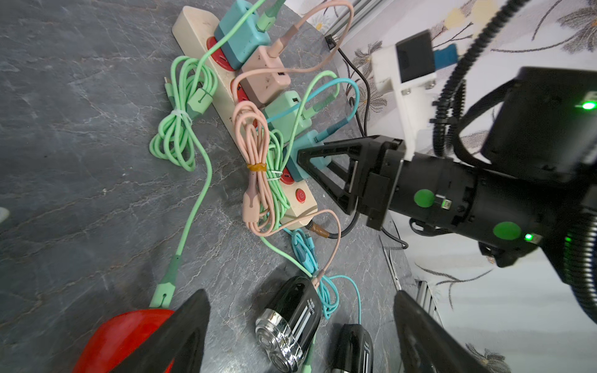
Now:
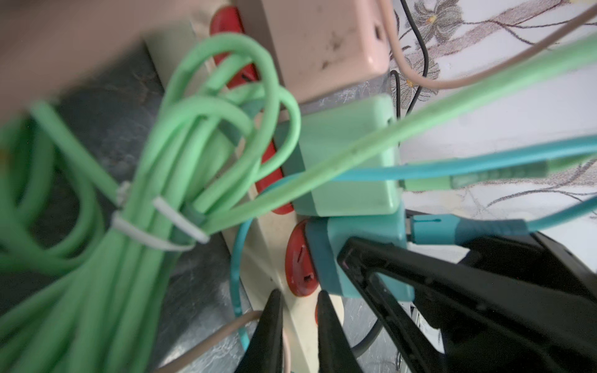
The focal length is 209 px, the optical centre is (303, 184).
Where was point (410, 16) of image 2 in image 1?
[353, 61]
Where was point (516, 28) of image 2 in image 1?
hidden
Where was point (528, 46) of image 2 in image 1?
hidden
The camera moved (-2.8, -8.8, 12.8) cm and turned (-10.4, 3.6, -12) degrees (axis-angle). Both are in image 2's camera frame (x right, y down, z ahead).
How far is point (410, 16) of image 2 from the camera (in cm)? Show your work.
In image 1: (353, 61)
Lens distortion: small, but non-square pixels can throw off triangulation
Estimated depth ≈ 40.7 cm
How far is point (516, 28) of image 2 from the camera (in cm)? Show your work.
In image 1: hidden, so can't triangulate
Estimated depth ≈ 34.7 cm
